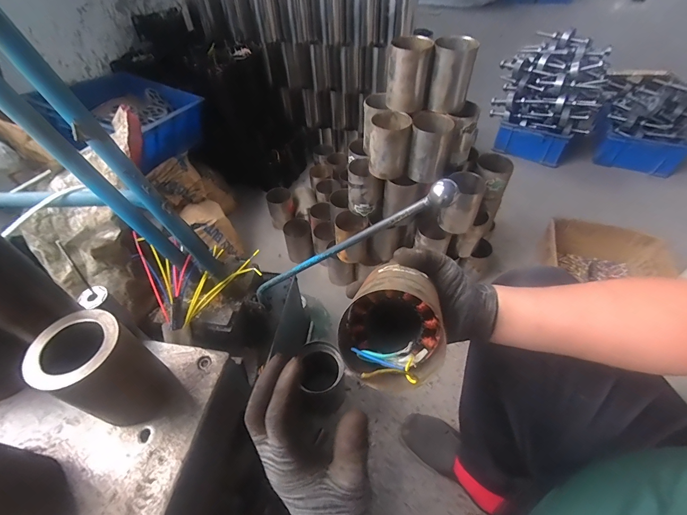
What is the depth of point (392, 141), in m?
0.763
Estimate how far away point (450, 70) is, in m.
0.693
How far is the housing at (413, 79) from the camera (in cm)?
76.3
